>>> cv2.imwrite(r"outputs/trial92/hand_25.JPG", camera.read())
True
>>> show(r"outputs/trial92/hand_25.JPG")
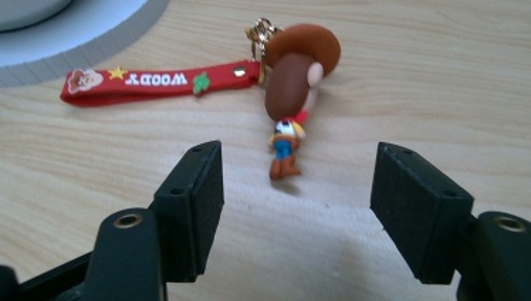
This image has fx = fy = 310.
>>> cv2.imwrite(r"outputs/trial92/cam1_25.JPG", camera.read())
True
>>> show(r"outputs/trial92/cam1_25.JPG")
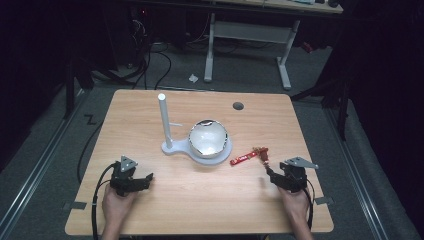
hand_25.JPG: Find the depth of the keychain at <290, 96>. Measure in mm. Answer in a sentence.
The camera sees the keychain at <290, 96> at a depth of 138 millimeters.
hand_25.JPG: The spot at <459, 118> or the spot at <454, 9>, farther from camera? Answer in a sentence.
Of the pair the spot at <459, 118> and the spot at <454, 9>, the one farther out is the spot at <454, 9>.
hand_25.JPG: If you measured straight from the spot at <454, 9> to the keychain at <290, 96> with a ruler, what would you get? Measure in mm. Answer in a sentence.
The estimated distance from the keychain at <290, 96> to the spot at <454, 9> is 151 millimeters.
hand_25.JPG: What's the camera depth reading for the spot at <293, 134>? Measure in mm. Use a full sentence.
The distance between the camera and the spot at <293, 134> comes out to 136 millimeters.
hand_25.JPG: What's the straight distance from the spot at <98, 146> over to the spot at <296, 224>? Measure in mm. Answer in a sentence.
The distance separating the spot at <98, 146> and the spot at <296, 224> is roughly 109 millimeters.
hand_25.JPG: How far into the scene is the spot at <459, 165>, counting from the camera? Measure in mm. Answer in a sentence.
The distance from the camera to the spot at <459, 165> is 139 millimeters.
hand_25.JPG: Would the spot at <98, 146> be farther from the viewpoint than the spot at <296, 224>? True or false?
True
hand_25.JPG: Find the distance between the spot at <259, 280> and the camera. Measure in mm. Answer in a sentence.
The z-distance from the camera to the spot at <259, 280> is 119 millimeters.
